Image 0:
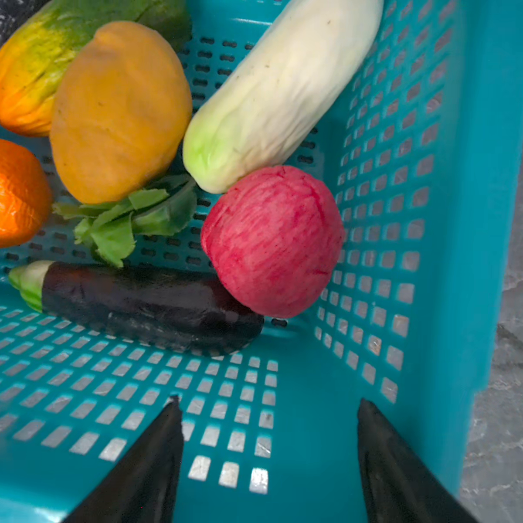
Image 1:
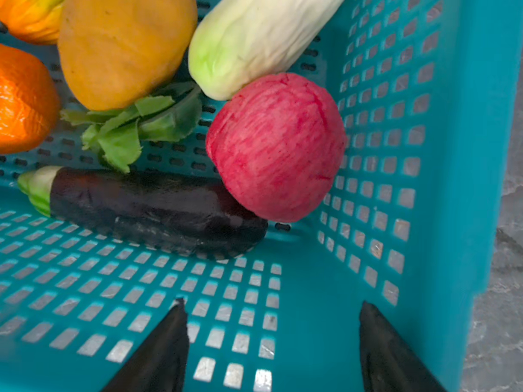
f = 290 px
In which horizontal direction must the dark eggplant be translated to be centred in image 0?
Right.
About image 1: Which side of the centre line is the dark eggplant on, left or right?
Left.
